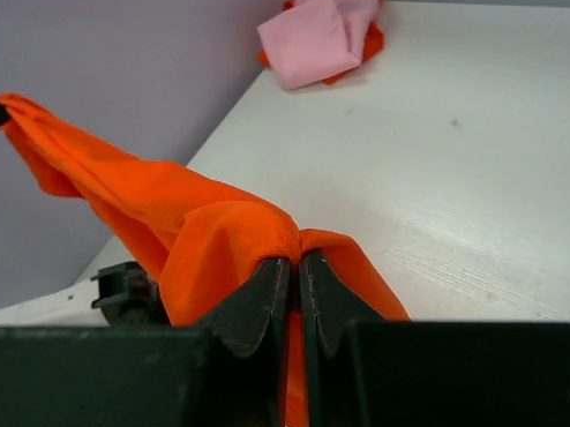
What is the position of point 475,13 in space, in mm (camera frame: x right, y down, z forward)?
(334, -350, 764)

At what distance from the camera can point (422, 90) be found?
0.732m

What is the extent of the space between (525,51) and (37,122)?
670mm

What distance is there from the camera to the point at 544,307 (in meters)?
0.487

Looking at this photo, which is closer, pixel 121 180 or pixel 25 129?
pixel 121 180

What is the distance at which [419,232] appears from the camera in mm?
606

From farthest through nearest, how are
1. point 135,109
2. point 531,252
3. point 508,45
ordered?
point 135,109, point 508,45, point 531,252

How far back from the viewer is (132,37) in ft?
2.677

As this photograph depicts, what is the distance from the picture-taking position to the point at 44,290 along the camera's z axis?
877 mm

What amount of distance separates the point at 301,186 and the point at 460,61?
33.2 centimetres

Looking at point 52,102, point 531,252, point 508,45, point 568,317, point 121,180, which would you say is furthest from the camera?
point 52,102

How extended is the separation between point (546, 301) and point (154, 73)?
75.3cm

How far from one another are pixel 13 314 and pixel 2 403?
27.36 inches

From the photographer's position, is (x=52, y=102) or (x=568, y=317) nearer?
(x=568, y=317)

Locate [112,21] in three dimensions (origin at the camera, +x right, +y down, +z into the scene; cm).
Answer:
(-30.3, -33.8, 78.3)

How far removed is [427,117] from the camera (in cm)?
70.0

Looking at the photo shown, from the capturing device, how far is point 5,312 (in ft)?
2.079

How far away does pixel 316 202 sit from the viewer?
720 millimetres

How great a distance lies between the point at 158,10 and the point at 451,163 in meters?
0.596

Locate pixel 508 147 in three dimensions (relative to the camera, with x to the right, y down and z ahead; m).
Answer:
(0.303, -0.090, 0.604)

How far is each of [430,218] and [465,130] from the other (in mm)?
150

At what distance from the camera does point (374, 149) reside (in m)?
0.718

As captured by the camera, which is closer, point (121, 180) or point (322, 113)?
point (121, 180)
